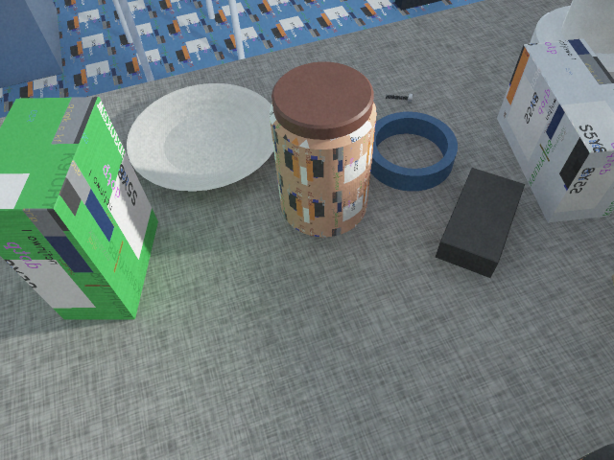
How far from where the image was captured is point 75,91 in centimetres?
200.0

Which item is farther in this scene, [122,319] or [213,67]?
[213,67]

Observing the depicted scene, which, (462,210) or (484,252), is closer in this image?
(484,252)

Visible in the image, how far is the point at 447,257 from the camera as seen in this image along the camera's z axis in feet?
1.509

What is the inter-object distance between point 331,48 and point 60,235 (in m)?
0.461

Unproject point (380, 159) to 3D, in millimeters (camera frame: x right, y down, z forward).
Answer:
(76, -73, 514)

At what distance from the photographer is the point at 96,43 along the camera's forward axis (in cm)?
219.0

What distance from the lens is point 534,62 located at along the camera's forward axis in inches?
18.88

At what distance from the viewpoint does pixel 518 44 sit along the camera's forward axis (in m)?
0.658

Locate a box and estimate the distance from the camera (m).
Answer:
(481,222), 0.457 m

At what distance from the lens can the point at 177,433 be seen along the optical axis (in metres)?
0.385

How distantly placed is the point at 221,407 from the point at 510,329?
25.2cm

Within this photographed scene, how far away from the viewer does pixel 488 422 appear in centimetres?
38.2

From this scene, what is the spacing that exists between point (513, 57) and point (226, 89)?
0.373m

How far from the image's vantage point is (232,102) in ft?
1.950

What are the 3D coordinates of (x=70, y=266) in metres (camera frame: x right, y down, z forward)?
(-0.177, 0.028, 0.370)

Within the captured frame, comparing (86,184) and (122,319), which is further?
(122,319)

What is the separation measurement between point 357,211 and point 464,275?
116mm
